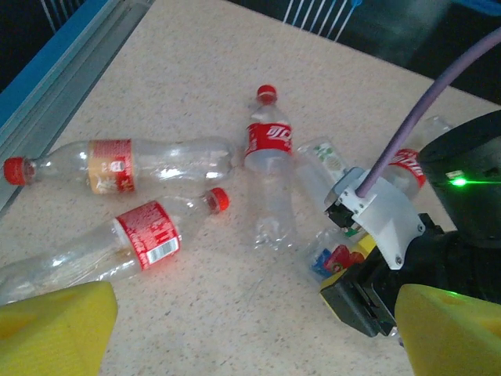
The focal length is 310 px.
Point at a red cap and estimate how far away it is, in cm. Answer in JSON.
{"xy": [267, 92], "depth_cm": 44.8}
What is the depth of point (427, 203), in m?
0.480
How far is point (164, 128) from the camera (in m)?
0.429
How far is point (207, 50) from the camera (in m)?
0.520
